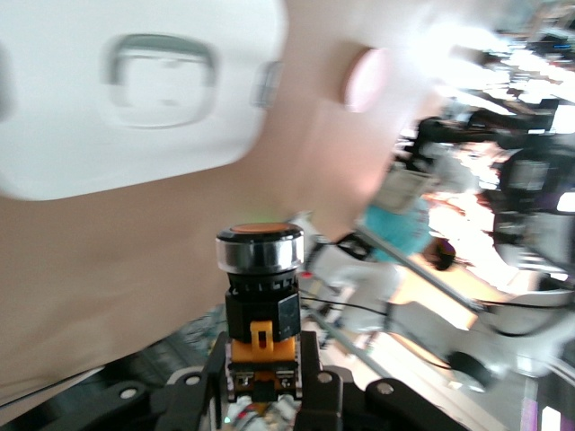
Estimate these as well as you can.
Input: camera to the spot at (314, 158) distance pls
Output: 104.4 centimeters
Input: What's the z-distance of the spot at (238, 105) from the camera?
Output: 46.7 centimeters
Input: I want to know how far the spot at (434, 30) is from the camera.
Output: 120.8 centimeters
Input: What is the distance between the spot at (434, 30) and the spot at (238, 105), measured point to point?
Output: 106.5 centimeters
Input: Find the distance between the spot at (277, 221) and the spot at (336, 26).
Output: 55.7 centimeters
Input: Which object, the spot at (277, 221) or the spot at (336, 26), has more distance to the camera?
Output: The spot at (277, 221)
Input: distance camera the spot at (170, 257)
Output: 77.7 centimeters
